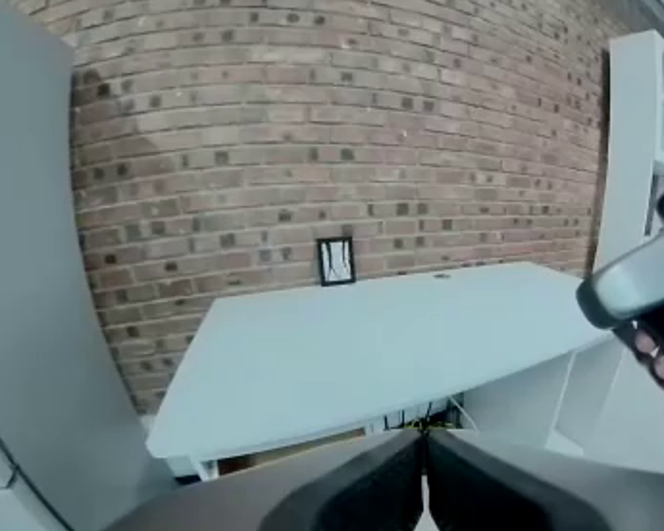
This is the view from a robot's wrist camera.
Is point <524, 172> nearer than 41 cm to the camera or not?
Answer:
no
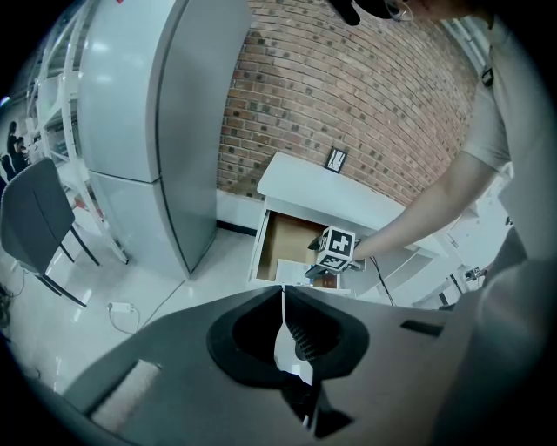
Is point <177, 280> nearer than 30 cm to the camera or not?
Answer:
no
